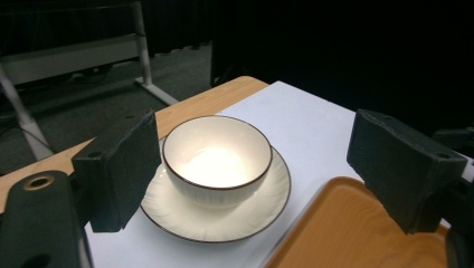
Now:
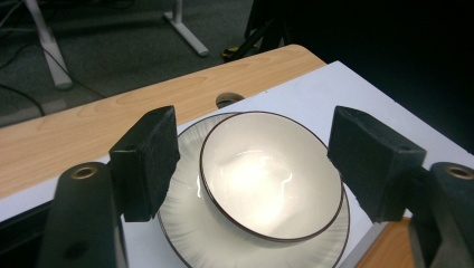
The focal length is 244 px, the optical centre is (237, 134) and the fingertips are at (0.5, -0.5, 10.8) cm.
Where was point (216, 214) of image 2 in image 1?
[188, 190]
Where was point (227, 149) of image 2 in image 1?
[187, 149]
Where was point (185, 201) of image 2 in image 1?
[161, 196]
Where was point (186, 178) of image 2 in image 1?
[160, 180]
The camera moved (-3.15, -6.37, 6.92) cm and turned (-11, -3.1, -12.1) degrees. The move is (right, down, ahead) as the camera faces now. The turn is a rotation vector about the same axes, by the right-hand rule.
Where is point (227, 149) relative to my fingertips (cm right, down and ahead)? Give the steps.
Match in image 1: (187, 149)
Lens distortion: small
With the camera's turn undone = (187, 149) rotated by (11, 3.1, 12.1) degrees = (203, 93)
Disparity in y = 93 - 149 = -56 px
Pixels from centre = 93 - 134 = -41 px
Depth = (focal length × move down - pixels from centre × move ahead) / disparity = (244 × (-6.37) - (-41) × 6.92) / (-56) = (-1554.28 - (-283.72)) / (-56) = -1270.56 / (-56) = 22.7 cm
Right of the camera = (x - centre x) × depth / focal length = (227 - 237) × 22.7 / 244 = -0.9 cm
Down from the camera = (y - centre y) × depth / focal length = (149 - 134) × 22.7 / 244 = 1.4 cm
From the fingertips = (right, down, depth) - fingertips = (-0.9, 1.4, 22.7) - (0.5, -0.5, 10.8) = (-1.4, 1.9, 11.9) cm
Is that point where the fingertips would close? no
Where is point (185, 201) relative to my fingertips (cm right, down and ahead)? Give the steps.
Match in image 1: (161, 196)
Lens distortion: small
With the camera's turn undone = (161, 196) rotated by (11, 3.1, 12.1) degrees = (171, 133)
Disparity in y = 133 - 201 = -68 px
Pixels from centre = 133 - 134 = -1 px
Depth = (focal length × move down - pixels from centre × move ahead) / disparity = (244 × (-6.37) - (-1) × 6.92) / (-68) = (-1554.28 - (-6.92)) / (-68) = -1547.36 / (-68) = 22.8 cm
Right of the camera = (x - centre x) × depth / focal length = (185 - 237) × 22.8 / 244 = -4.9 cm
Down from the camera = (y - centre y) × depth / focal length = (201 - 134) × 22.8 / 244 = 6.3 cm
From the fingertips = (right, down, depth) - fingertips = (-4.9, 6.3, 22.8) - (0.5, -0.5, 10.8) = (-5.4, 6.8, 12.0) cm
Is that point where the fingertips would close? no
